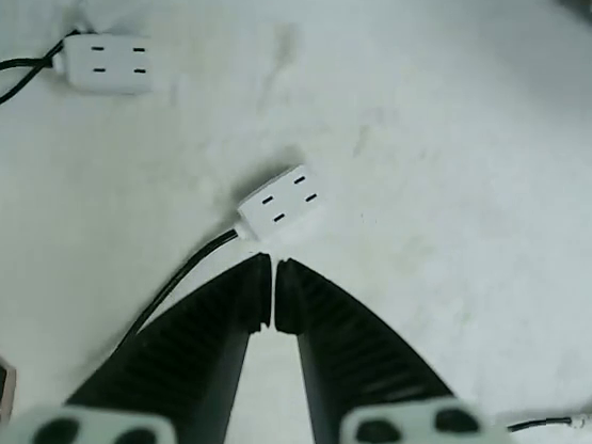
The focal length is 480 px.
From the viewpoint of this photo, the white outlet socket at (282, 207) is two hundred eighty-three millimetres away.
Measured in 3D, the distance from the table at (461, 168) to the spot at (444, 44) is seventy-six millimetres.
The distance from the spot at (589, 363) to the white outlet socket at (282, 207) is two hundred eleven millimetres.
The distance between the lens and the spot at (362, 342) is one hundred one millimetres.
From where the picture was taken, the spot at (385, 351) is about ninety-eight millimetres away.
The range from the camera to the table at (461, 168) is two hundred ninety-two millimetres.
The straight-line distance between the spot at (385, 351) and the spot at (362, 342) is five millimetres.
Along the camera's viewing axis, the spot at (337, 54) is two hundred eighty-seven millimetres out.
